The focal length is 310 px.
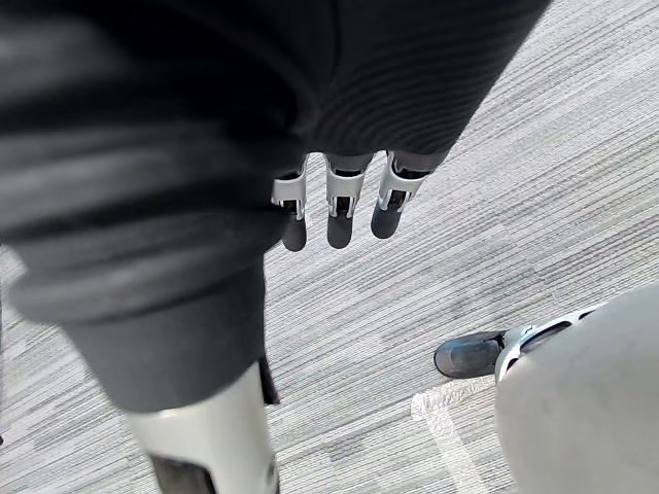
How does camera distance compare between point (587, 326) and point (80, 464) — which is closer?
point (587, 326)

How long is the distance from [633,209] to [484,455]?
0.44 metres

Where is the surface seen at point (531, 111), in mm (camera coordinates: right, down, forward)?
(367, -257, 540)

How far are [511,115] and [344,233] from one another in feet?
1.76

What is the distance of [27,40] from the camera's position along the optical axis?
3.4cm

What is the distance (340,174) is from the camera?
0.14 m

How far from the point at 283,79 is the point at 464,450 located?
1.952 ft

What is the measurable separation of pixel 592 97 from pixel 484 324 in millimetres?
419

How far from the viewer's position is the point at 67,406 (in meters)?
0.80

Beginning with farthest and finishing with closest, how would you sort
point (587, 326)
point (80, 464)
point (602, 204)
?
point (80, 464), point (602, 204), point (587, 326)

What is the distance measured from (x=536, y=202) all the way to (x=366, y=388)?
425 mm

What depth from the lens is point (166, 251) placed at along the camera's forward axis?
0.05 m

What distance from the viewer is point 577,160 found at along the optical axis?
505 mm

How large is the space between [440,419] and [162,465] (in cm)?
54.3

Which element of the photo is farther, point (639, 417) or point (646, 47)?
point (646, 47)

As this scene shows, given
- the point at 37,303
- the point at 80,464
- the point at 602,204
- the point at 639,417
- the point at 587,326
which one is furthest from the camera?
the point at 80,464

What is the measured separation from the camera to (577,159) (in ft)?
1.66

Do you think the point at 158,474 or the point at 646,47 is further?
the point at 646,47

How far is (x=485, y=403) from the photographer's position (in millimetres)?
489

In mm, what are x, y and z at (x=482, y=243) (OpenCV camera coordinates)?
(275, -28, 530)

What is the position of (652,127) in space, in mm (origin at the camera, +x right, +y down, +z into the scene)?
(521, -209, 477)

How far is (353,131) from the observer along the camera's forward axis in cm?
7.5

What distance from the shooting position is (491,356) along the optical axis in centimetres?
46.6
